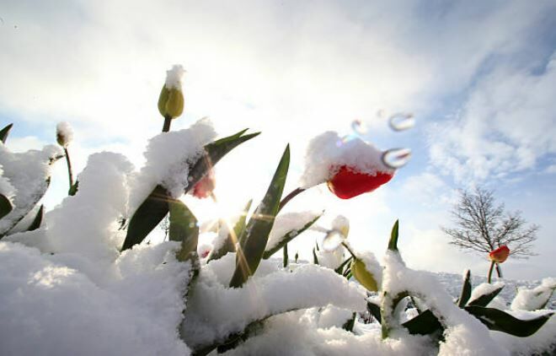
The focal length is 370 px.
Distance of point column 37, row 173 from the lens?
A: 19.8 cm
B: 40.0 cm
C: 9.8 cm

B

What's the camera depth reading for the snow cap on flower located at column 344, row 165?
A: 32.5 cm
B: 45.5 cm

A

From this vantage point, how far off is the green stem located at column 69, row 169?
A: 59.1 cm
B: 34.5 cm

A

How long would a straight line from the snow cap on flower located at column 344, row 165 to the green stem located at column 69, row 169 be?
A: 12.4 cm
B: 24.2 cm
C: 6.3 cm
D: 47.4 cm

D

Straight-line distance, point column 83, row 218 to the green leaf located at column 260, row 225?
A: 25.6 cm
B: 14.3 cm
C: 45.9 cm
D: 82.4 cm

B

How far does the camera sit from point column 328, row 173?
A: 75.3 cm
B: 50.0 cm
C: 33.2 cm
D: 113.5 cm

C

